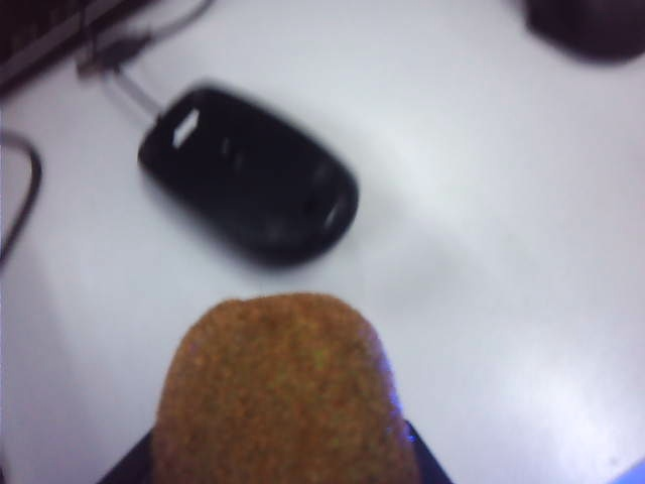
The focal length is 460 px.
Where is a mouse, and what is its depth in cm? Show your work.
Position in the image: (238, 163)
Edge pixels: (211, 225), (293, 123)
Apparent size = √((293 − 211)² + (225 − 123)²) = 131 px
Real size ≈ 5.1 cm
Distance = focal length × real size / apparent size = 460 × 5.1 / 131 = 17.9 cm
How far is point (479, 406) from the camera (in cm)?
17.1
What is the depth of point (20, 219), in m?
0.23
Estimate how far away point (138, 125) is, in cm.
24.1
